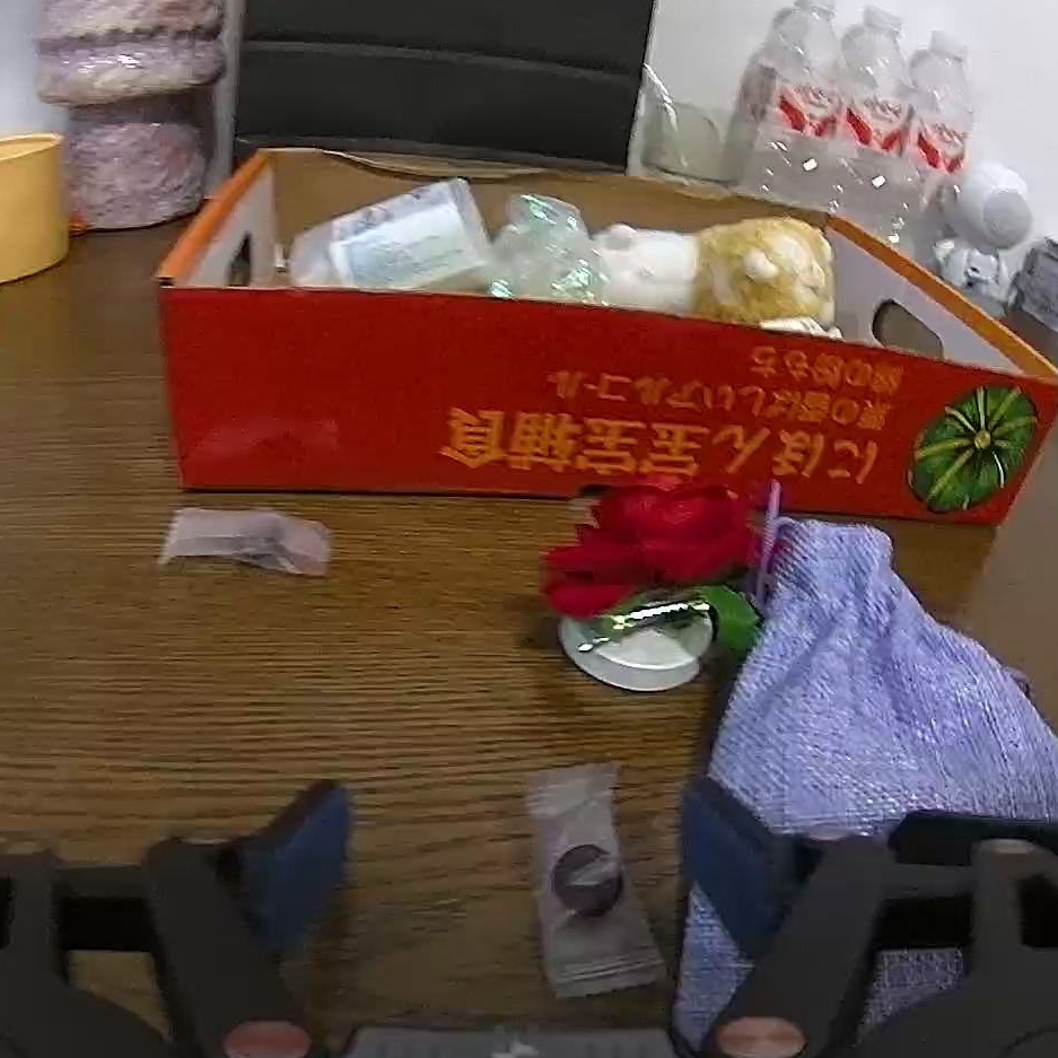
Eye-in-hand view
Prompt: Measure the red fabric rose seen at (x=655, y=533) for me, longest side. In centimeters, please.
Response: 5.2

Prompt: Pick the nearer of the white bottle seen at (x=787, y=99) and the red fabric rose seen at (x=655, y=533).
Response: red fabric rose

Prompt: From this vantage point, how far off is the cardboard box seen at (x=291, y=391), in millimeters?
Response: 240

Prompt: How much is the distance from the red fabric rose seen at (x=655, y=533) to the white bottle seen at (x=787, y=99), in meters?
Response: 0.508

